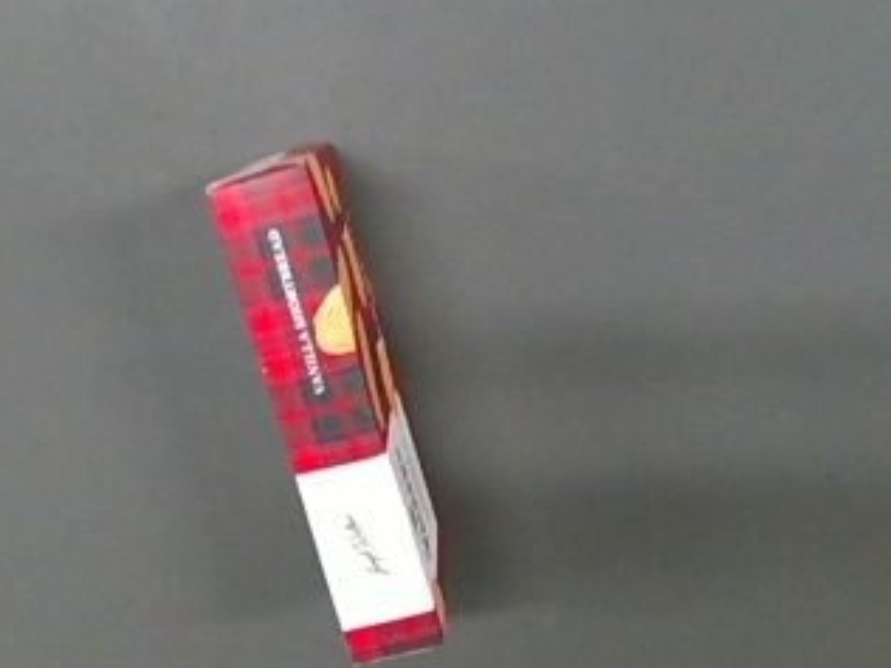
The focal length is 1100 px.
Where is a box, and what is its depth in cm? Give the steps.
Position in the image: (283, 224)
Endpoints: (267, 159), (402, 651)
Apparent size = sqrt((402 - 267)^2 + (651 - 159)^2) = 510 px
True size: about 21.2 cm
Depth = focal length * true size / apparent size = 1100 * 21.2 / 510 = 45.7 cm
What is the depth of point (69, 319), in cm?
54.1
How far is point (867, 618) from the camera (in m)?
0.554
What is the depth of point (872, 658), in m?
0.559
